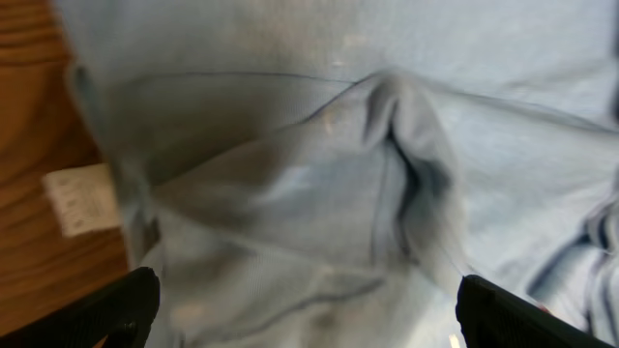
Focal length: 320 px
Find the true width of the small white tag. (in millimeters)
The small white tag is approximately 24 millimetres in width.
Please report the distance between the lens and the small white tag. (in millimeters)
The small white tag has a depth from the camera of 123 millimetres.
